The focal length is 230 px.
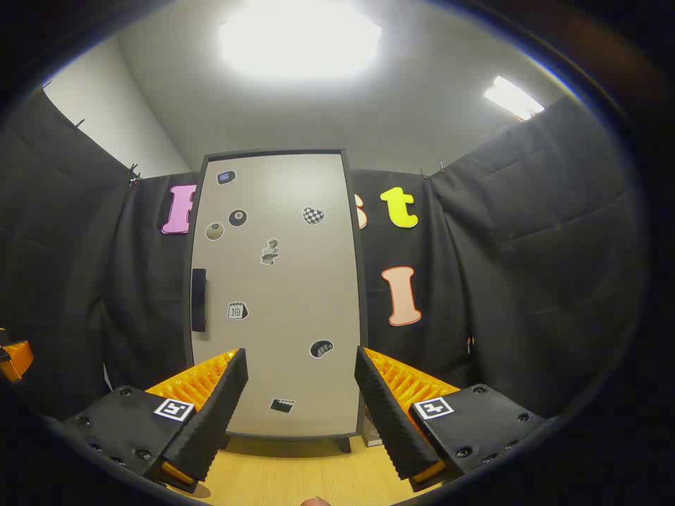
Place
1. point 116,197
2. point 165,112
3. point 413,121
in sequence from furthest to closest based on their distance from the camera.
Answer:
point 413,121 → point 165,112 → point 116,197

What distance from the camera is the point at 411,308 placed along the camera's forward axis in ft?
3.34

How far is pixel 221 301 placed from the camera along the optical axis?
403 mm

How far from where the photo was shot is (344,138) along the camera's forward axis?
2582 mm

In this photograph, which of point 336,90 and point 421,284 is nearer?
point 421,284

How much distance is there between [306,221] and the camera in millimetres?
472

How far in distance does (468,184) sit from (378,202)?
1.754 ft

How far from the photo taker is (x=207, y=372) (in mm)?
96

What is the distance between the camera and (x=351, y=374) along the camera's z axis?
39.1 centimetres

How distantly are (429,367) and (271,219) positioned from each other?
37.54 inches

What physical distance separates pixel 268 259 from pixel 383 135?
2.88 m

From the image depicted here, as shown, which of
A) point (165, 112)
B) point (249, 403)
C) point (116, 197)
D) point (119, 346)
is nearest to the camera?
point (249, 403)

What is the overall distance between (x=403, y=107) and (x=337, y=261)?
266.7 cm

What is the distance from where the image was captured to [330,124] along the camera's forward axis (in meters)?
2.33

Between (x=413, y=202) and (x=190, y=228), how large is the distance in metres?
1.07

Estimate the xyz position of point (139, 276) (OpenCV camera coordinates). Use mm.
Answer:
(-997, 134, 807)

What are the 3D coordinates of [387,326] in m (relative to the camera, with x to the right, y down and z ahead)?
(0.257, 0.408, 1.046)

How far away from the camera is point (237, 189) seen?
48.4cm

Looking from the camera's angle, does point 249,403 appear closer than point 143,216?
Yes

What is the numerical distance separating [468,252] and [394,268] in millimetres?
405

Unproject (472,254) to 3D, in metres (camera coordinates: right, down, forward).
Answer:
(0.565, 0.004, 0.815)

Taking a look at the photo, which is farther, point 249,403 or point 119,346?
point 119,346

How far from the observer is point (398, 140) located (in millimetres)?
2645
